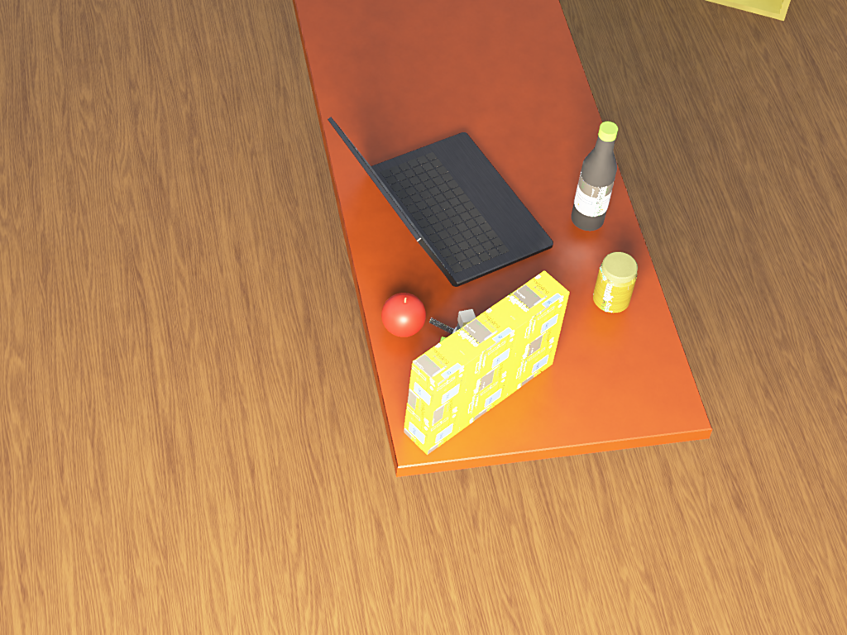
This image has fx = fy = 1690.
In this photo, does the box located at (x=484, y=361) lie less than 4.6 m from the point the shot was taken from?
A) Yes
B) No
A)
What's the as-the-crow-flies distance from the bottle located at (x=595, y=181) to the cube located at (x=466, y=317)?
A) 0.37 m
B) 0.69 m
A)
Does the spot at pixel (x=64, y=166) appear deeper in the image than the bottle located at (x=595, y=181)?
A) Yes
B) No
A)
